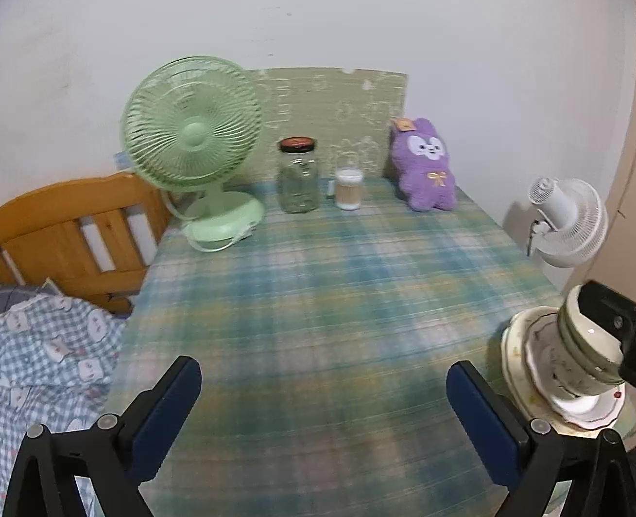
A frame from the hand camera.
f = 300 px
What's the distance to pixel x=209, y=374 from the camera position? Report lengths in mm. No need to be exact. Tell me briefly. -> Pixel x=209, y=374 appears at a camera distance of 308 millimeters.
How far off is pixel x=428, y=362 from whoever took this picture? Report lengths in mm. No need to be exact. Tell me briefly. -> The distance from the camera to pixel x=428, y=362 is 321 millimeters.
Is pixel x=401, y=318 less than 200 millimeters out from the lens? -> No.
How far is pixel x=487, y=180 beyond pixel x=207, y=444 as seen from the camera? Report lengths in mm. No need to be exact. Tell me briefly. -> With pixel x=207, y=444 set to zero depth, pixel x=487, y=180 sits at 520 millimeters.
Between pixel x=209, y=374 and pixel x=444, y=392, how far is it? Report lengths in mm. No need to be exact. Tell me briefly. -> Measured point to point, pixel x=444, y=392 and pixel x=209, y=374 are 267 millimeters apart.
camera to pixel x=426, y=355 distance pls
Report lengths in mm. No need to be exact. Tell me briefly. -> Pixel x=426, y=355 sits 328 millimeters from the camera.
